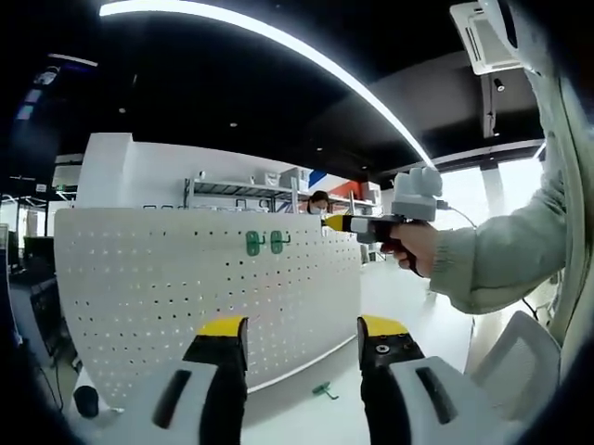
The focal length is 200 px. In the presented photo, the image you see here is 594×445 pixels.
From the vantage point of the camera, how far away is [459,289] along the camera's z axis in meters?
0.167

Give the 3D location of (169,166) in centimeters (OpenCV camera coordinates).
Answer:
(-190.0, -86.3, 228.2)

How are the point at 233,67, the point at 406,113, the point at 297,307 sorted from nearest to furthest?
the point at 297,307, the point at 233,67, the point at 406,113

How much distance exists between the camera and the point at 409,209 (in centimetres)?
23.0

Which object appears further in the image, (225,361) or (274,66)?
(274,66)

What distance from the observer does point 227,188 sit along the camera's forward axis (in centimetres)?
254.4

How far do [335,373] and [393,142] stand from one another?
4.138 m

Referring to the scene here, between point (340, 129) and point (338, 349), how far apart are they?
10.792 ft

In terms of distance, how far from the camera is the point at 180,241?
0.844ft

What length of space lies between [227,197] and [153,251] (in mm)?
2869

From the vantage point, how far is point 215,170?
108.85 inches

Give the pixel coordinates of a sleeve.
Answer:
(500, 269)

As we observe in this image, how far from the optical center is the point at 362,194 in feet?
16.627

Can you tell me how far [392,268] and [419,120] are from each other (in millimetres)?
2795

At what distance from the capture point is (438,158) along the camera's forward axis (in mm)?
3926

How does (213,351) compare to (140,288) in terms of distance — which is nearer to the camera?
(213,351)

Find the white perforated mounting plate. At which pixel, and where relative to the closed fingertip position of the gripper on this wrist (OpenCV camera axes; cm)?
(168, 297), offset (-19.8, 5.7, 10.9)

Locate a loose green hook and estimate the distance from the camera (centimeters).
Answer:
[322,390], 28.9 centimeters

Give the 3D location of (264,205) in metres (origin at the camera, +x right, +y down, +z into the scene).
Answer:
(-0.637, -0.360, 3.360)

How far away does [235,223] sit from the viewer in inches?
12.63
